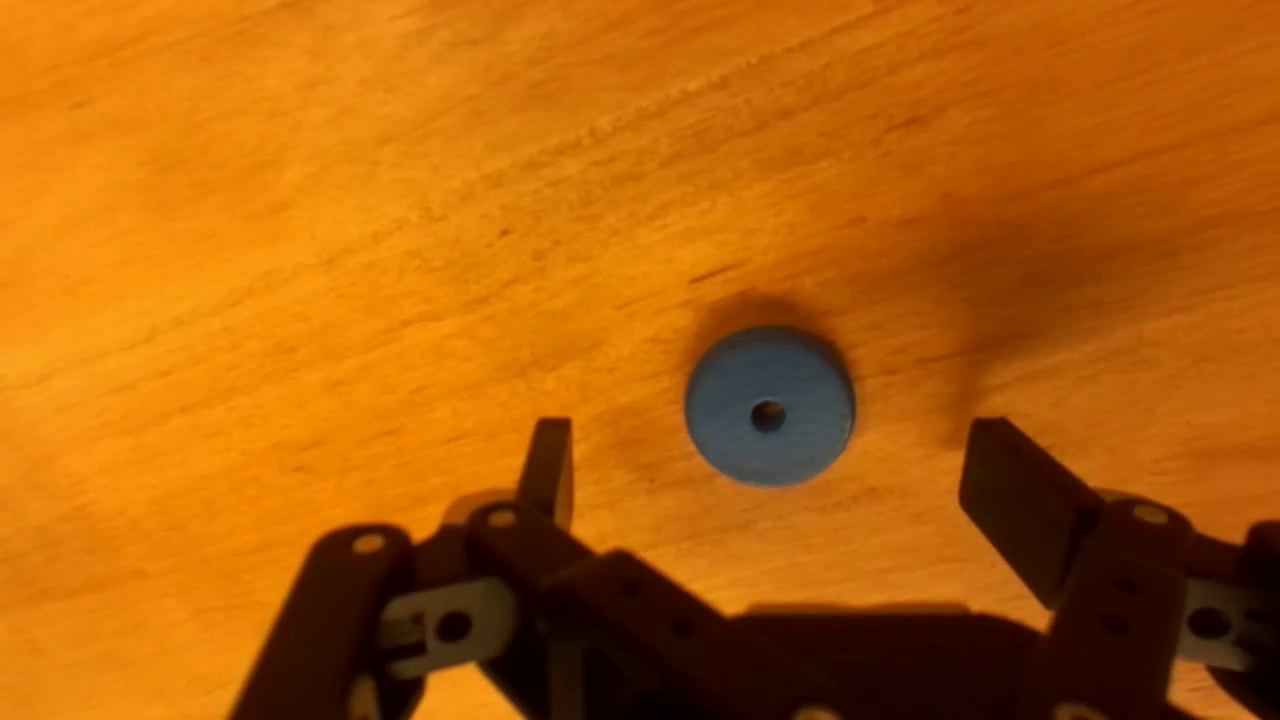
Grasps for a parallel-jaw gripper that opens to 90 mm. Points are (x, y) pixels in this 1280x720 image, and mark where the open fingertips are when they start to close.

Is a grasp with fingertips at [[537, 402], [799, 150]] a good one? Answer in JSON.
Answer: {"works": false, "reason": "misses"}

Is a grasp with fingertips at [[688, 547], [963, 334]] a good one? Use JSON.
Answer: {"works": false, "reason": "slips"}

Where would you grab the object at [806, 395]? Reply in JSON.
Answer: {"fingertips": [[638, 399], [900, 410]]}

